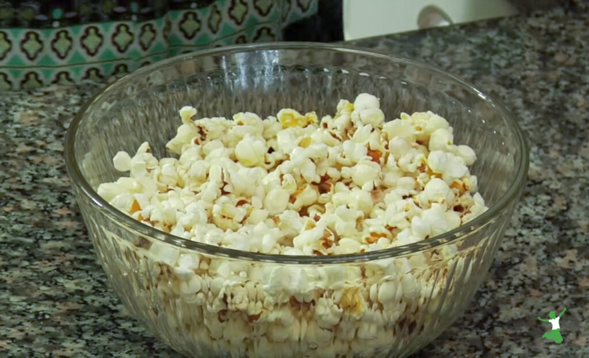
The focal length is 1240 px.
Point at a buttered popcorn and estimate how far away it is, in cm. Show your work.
Location: (304, 182)
Opposite edges: (98, 187), (475, 178)
Size in the image = √((475 - 98)² + (187 - 178)²) = 377 px
Physical size ≈ 21.6 cm
Distance from the camera = focal length × physical size / size in the image = 1240 × 21.6 / 377 = 71.0 cm
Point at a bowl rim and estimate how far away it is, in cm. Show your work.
Location: (276, 258)
Opposite edges: (64, 155), (527, 169)
Size in the image = √((527 - 64)² + (169 - 155)²) = 463 px
Physical size ≈ 24.2 cm
Distance from the camera = focal length × physical size / size in the image = 1240 × 24.2 / 463 = 64.8 cm
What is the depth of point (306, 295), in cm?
61.6
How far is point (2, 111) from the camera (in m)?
0.924
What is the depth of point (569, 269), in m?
0.784
